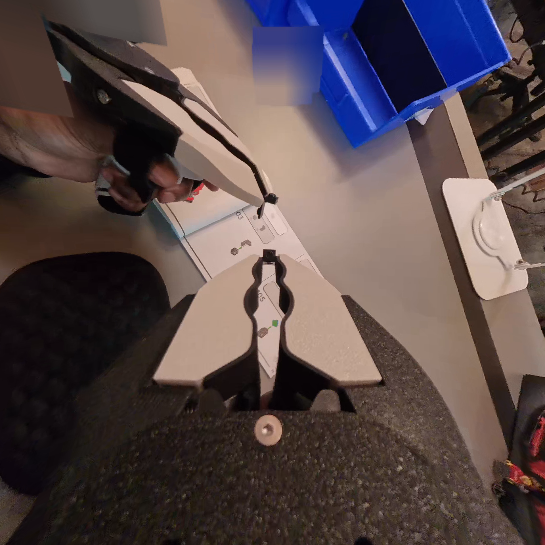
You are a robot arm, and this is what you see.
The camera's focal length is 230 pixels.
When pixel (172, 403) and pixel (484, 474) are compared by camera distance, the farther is pixel (484, 474).
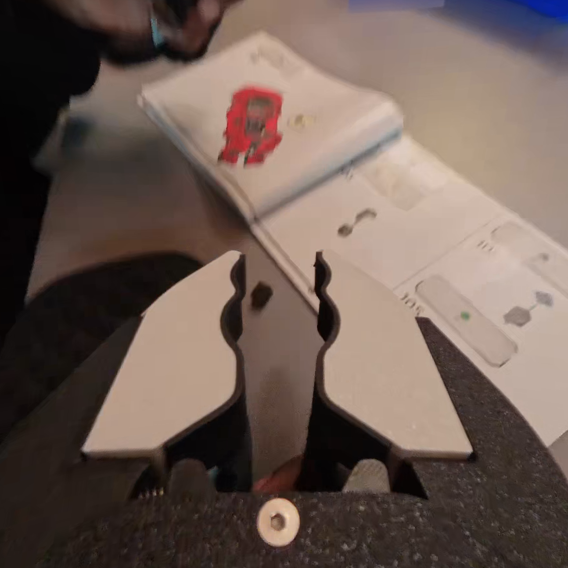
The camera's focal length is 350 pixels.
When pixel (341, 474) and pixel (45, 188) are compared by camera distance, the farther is pixel (45, 188).
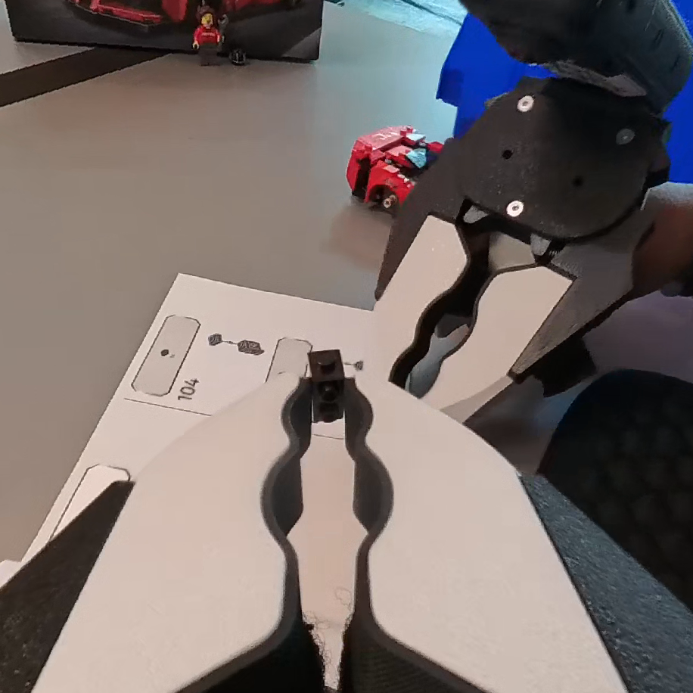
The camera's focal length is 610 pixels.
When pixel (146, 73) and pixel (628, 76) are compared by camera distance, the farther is pixel (146, 73).
